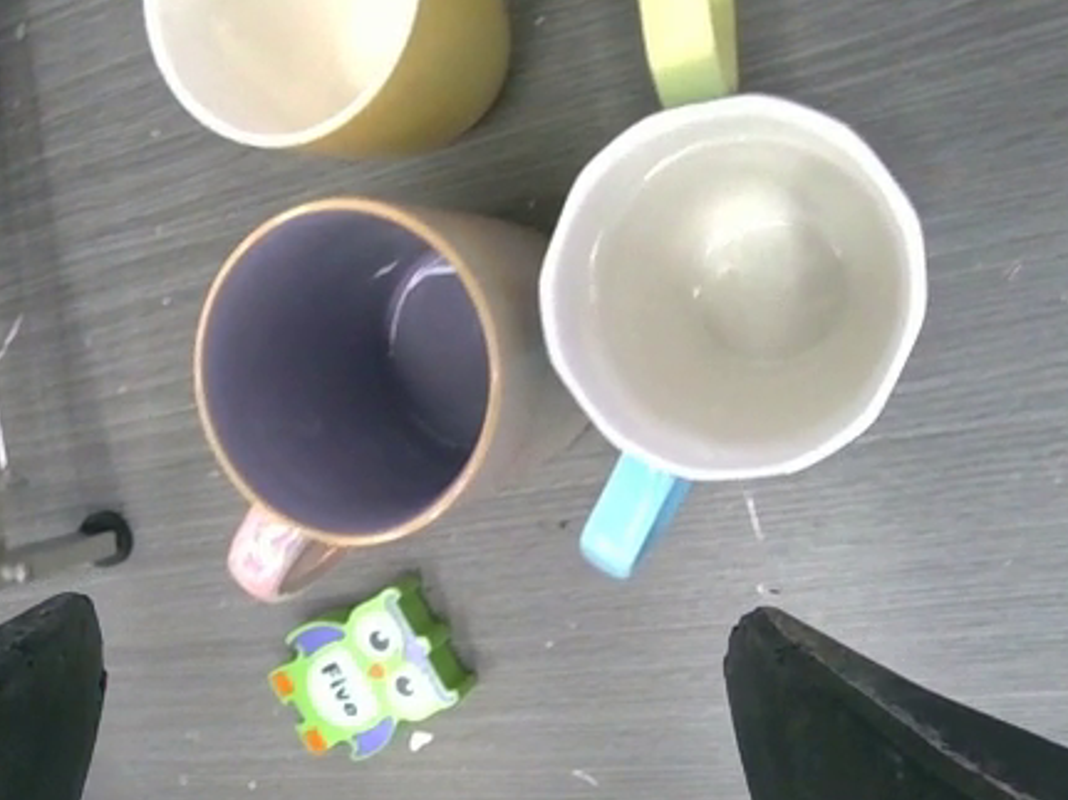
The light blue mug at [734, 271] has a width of 80 millimeters.
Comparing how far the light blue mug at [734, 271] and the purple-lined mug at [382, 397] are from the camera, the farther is the purple-lined mug.
